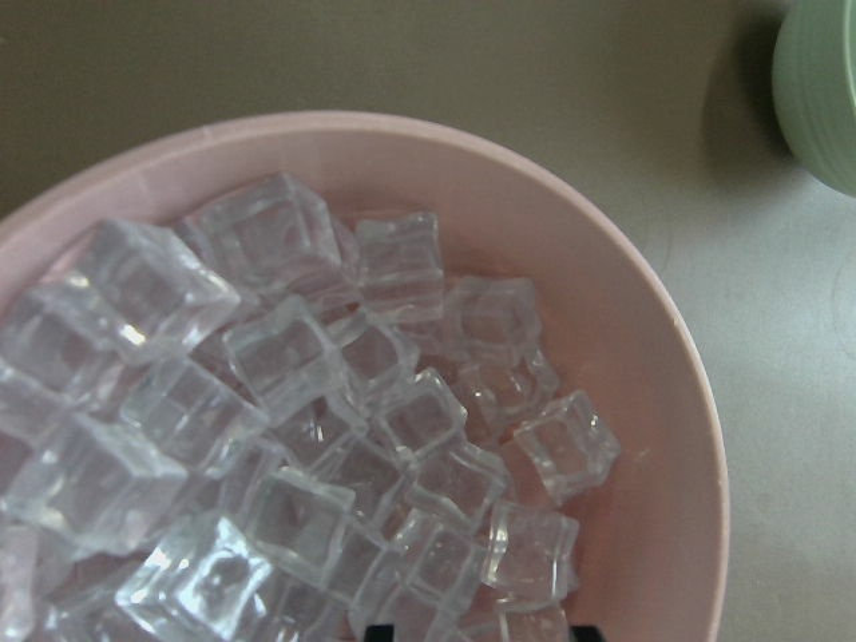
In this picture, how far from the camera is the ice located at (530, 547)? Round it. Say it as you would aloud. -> Nineteen centimetres
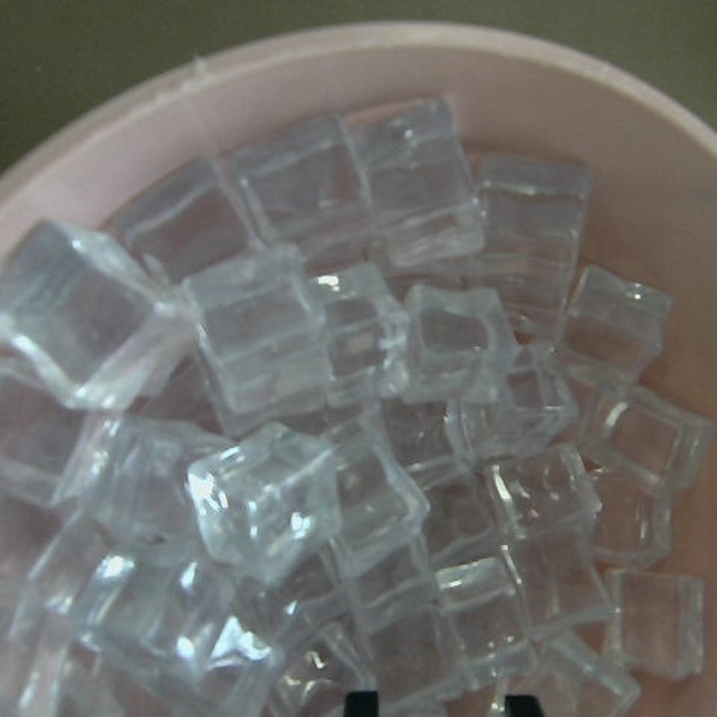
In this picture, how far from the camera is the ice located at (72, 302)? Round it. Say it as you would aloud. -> Twelve centimetres
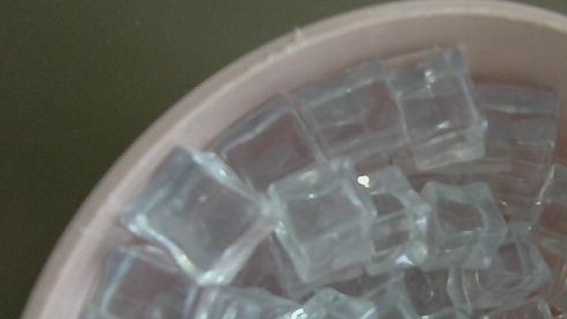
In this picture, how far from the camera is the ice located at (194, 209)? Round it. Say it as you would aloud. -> Thirteen centimetres
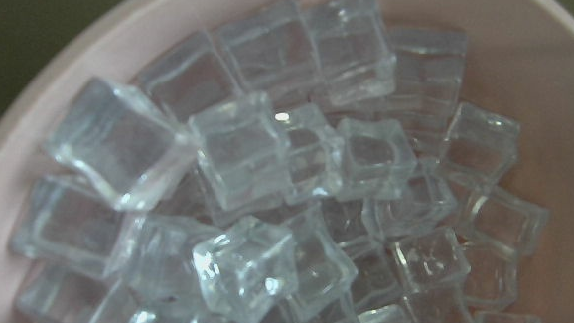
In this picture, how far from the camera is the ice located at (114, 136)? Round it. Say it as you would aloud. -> Eleven centimetres
